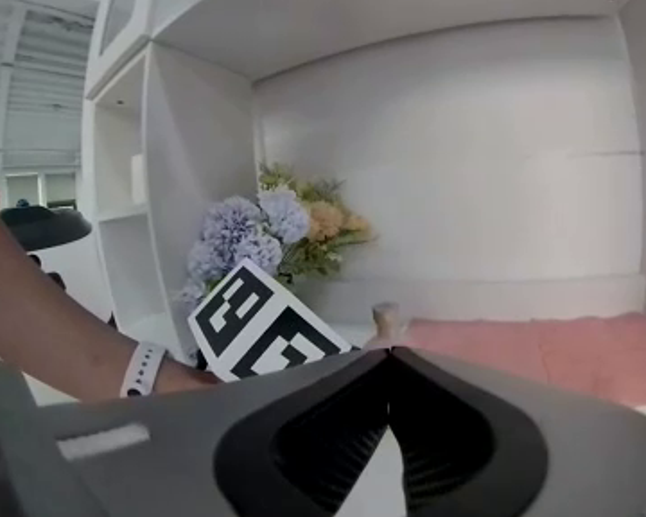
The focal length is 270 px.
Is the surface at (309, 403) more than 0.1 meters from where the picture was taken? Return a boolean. false
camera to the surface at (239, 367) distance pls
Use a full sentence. The distance from the camera to the surface at (239, 367) is 0.155 meters.
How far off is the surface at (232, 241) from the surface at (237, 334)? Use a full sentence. The straight-line distance between the surface at (237, 334) and the surface at (232, 241) is 0.153 meters.
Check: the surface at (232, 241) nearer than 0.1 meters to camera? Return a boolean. false
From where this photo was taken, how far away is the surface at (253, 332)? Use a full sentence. The distance from the camera to the surface at (253, 332) is 0.161 meters.
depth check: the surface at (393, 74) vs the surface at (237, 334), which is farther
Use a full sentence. Of the surface at (393, 74) and the surface at (237, 334), the one sitting further away is the surface at (393, 74).
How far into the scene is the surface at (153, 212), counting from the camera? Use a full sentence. The distance from the camera to the surface at (153, 212) is 0.398 meters.
